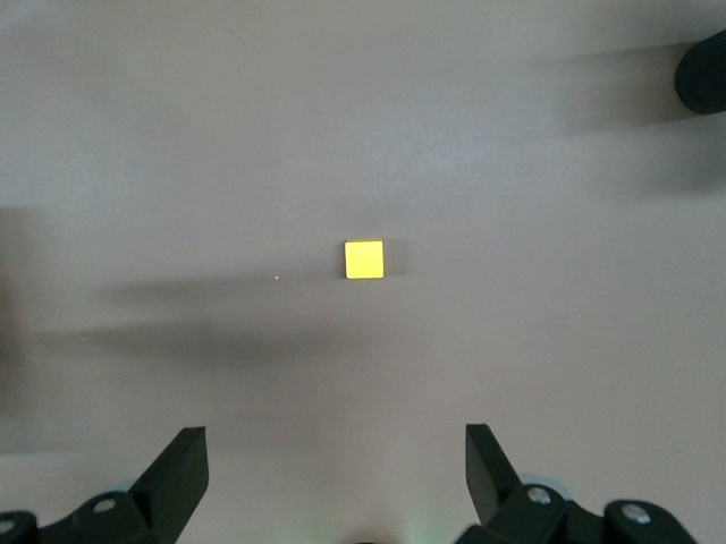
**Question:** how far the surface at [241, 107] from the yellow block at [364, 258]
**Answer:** I'd say 27.2 cm.

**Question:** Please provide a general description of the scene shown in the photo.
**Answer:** A small yellow block rests on a plain grey surface marked by several soft shadows. The two black jaws of a gripper extend into view along the bottom edge. A dark, rounded object is partly visible near the upper right corner.

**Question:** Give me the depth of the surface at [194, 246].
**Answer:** Around 63.8 cm.

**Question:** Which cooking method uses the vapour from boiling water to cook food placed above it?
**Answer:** Steaming

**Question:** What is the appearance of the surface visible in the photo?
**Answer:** The surface is plain, smooth and grey, with soft shadows across it.

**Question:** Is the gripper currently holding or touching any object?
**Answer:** No, the gripper's jaws are open and hold nothing.

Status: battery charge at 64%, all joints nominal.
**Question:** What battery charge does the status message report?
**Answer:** 64%

